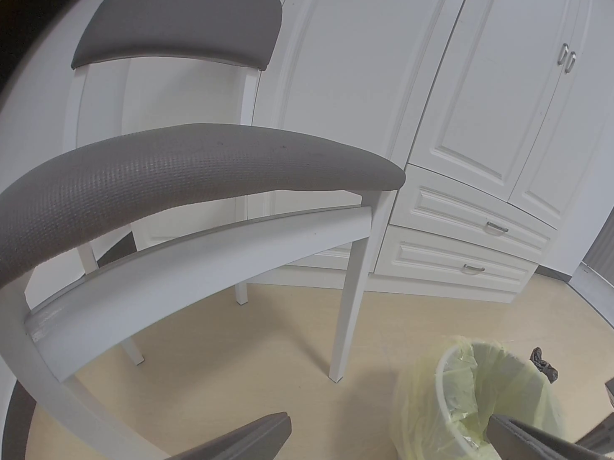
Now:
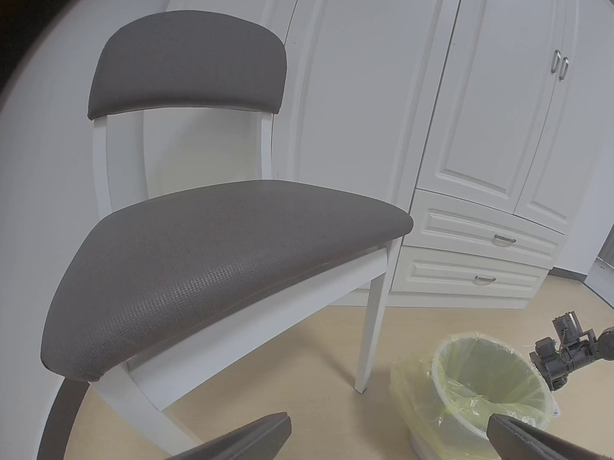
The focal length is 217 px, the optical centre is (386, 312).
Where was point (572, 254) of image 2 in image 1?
[559, 254]
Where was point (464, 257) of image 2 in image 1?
[454, 243]
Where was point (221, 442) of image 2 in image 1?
on the gripper
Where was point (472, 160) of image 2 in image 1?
[469, 140]
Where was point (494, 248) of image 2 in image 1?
[486, 236]
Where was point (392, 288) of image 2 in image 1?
[375, 271]
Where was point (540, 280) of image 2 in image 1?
[529, 275]
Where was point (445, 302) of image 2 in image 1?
[431, 290]
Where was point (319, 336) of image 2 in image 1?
[293, 319]
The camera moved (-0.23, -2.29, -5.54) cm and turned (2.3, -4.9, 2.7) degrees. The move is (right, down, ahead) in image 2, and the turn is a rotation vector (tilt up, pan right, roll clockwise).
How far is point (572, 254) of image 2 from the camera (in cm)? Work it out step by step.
Match in image 1: (559, 254)
Lens distortion: too large to triangulate
Depth by eye: about 165.6 cm
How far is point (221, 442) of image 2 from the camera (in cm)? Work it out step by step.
Match in image 1: it moves with the camera, so can't triangulate
Depth by eye: about 5.7 cm
